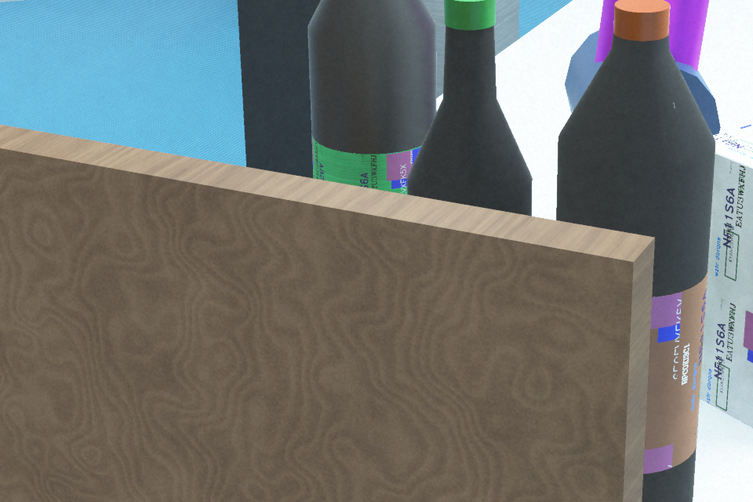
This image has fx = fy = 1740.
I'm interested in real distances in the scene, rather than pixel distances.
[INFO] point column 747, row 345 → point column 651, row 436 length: 5.9 inches
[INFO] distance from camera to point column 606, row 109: 37.3 inches
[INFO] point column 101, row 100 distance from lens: 151.3 inches
